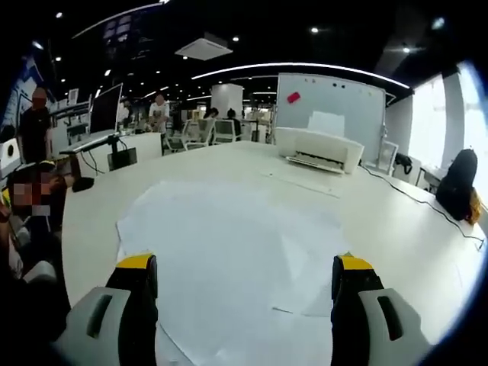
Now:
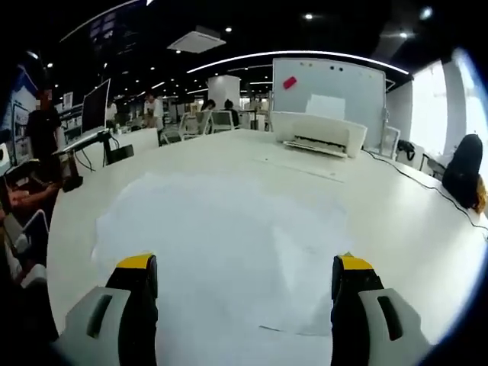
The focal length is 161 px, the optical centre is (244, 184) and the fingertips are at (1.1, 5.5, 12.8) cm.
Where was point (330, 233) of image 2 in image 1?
[328, 241]
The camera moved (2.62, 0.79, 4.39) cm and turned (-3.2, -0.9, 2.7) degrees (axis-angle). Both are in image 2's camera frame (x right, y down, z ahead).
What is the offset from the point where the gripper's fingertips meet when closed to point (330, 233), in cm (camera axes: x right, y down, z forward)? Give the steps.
Match in image 1: (328, 241)
Lens distortion: too large to triangulate
Depth by eye ≈ 19.0 cm
Right of the camera ≈ 11.7 cm
Down from the camera ≈ 6.7 cm
From the fingertips = (right, down, depth) - fingertips = (11.7, 6.7, 19.0) - (1.1, 5.5, 12.8) = (10.6, 1.2, 6.2) cm
Between the fingers? no
